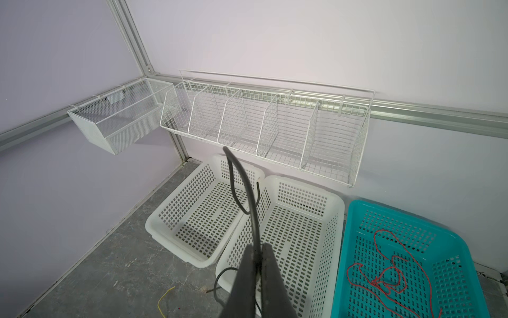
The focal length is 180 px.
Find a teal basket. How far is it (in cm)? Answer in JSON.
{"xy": [434, 245], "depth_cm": 47.7}
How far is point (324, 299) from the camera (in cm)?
38.6
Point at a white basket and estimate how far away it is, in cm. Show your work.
Position in the image: (193, 223)
Opposite edges: (170, 251), (230, 188)
Span in pixels = √((230 - 170)² + (251 - 188)²) = 87 px
True span ≈ 30.4 cm
Depth = focal length × true span / span in pixels = 180 × 30.4 / 87 = 62.9 cm
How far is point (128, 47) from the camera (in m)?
0.618
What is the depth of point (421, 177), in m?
0.450
